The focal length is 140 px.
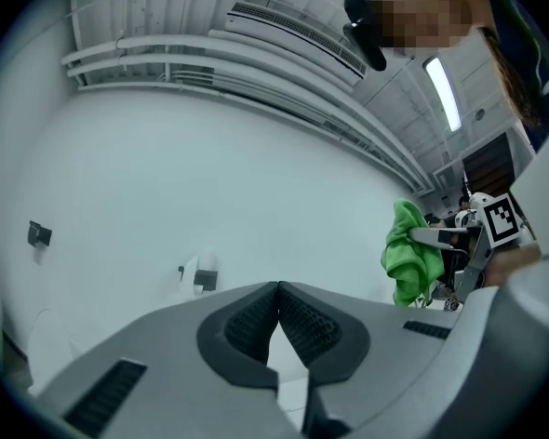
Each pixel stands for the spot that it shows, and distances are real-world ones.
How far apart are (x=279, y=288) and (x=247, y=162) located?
1.036m

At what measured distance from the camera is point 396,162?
174.4 centimetres

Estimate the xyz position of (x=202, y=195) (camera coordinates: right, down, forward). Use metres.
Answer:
(-0.442, -0.143, 0.803)

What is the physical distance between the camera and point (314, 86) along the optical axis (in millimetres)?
1010

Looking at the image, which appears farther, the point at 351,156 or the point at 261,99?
the point at 351,156

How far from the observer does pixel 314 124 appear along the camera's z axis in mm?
1395

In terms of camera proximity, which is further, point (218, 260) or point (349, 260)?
point (349, 260)

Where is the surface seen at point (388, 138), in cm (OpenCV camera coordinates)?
(149.9, -106.2, 136.8)

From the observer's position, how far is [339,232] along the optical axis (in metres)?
1.071

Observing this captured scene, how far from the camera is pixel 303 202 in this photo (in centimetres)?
105.2

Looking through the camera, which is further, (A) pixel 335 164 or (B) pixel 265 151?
(A) pixel 335 164

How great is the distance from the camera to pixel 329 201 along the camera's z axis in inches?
45.64

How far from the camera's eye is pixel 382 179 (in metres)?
1.809

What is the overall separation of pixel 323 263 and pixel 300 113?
1.565 m

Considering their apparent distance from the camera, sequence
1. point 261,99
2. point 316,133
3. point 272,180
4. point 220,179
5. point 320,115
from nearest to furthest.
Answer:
point 220,179
point 272,180
point 261,99
point 320,115
point 316,133

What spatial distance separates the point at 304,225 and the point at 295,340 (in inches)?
36.25

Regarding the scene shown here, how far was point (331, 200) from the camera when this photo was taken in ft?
3.845

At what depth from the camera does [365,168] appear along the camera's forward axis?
1668 millimetres

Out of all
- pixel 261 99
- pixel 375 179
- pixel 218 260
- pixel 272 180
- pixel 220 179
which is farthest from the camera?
pixel 375 179

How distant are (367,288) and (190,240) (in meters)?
1.350

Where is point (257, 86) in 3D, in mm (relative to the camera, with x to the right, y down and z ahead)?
(-178, -1293, 1050)

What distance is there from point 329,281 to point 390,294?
0.826 m

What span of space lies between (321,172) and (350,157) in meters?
0.734
